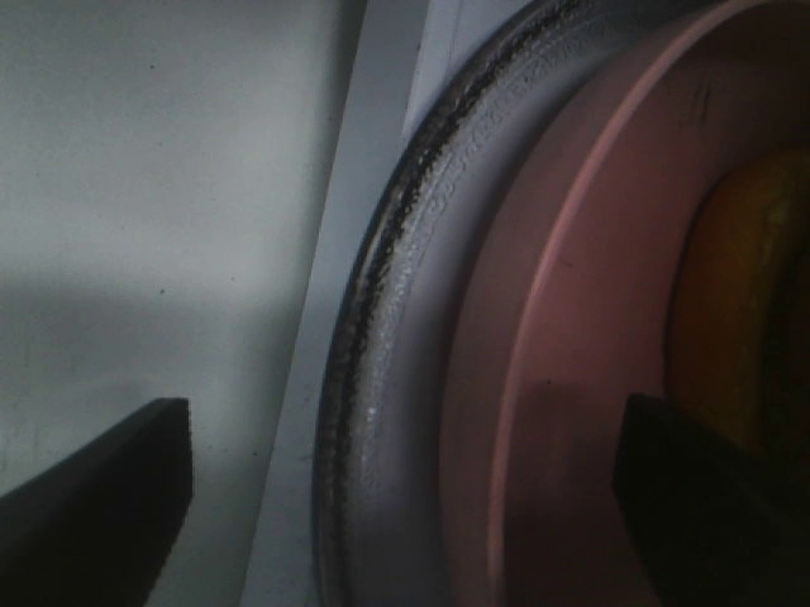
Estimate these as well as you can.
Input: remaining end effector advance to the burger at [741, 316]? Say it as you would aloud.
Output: five centimetres
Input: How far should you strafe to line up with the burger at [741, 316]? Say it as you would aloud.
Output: nine centimetres to the right
